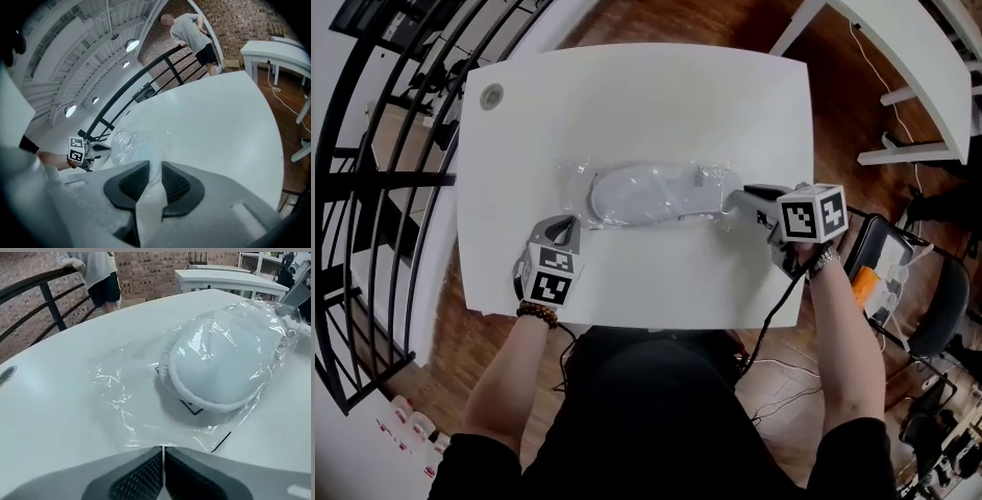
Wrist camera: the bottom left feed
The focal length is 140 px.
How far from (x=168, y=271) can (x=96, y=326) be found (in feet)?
7.859

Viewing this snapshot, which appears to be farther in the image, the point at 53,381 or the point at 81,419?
the point at 53,381

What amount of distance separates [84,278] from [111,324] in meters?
1.423

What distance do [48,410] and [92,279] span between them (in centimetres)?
154.0

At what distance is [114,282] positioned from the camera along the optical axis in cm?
132.7

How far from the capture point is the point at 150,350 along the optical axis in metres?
0.219

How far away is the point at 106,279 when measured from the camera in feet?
4.134

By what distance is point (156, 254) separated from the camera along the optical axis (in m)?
1.831

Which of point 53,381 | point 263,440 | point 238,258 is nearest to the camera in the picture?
point 263,440

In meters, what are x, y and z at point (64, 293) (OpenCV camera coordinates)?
(-0.877, -0.792, 1.097)

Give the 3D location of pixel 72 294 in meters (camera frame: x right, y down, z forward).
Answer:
(-1.584, -1.538, 2.237)

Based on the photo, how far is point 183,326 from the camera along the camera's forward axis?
0.267 meters

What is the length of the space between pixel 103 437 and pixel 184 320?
268 millimetres

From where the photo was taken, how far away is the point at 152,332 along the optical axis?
0.260m

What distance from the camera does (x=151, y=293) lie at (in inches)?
90.27

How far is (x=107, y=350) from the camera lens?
234 mm

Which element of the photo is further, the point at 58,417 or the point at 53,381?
the point at 53,381

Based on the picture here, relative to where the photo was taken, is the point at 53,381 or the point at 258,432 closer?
the point at 258,432

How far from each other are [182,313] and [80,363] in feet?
0.835

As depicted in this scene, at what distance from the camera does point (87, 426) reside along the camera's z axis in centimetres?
13.6

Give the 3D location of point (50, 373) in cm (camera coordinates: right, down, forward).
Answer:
(-17.9, -0.5, 20.8)

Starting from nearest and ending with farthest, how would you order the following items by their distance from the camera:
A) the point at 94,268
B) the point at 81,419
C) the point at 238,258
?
the point at 81,419 < the point at 94,268 < the point at 238,258

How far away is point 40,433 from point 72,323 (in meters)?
3.229
